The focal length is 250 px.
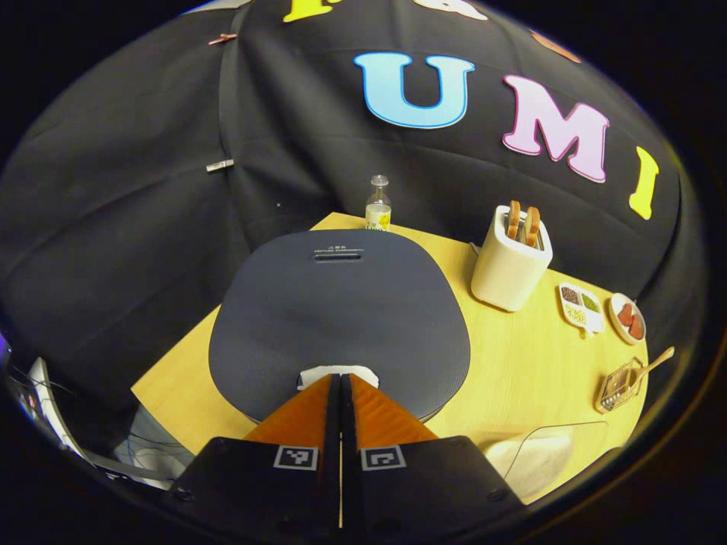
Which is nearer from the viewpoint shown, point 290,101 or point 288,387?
point 288,387

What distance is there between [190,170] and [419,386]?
0.917 m

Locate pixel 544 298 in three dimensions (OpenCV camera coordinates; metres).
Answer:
(0.475, 0.071, 0.499)

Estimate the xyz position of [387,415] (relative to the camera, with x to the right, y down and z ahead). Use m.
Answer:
(0.013, 0.076, 0.095)

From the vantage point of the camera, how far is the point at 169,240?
2.038 ft

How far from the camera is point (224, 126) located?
630 millimetres

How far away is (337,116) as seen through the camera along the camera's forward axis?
23.01 inches

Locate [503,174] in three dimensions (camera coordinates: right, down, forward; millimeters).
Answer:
(397, -309, 544)

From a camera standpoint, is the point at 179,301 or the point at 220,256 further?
the point at 220,256

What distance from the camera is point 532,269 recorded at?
37.7 cm

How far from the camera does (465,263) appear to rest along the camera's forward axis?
614mm

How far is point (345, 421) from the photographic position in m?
0.091

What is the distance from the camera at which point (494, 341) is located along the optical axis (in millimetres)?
405

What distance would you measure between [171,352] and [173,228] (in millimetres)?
535

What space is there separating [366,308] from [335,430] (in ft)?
0.394

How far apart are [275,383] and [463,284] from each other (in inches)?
19.80

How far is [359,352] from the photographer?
0.542ft

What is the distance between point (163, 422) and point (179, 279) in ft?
2.130

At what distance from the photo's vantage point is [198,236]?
2.371 feet

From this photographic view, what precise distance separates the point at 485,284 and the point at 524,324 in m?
0.139

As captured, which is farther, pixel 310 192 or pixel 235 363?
pixel 310 192

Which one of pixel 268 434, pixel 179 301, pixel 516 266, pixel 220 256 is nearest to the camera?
pixel 268 434

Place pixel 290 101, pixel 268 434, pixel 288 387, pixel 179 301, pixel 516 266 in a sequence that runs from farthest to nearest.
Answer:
pixel 179 301 > pixel 290 101 > pixel 516 266 > pixel 288 387 > pixel 268 434
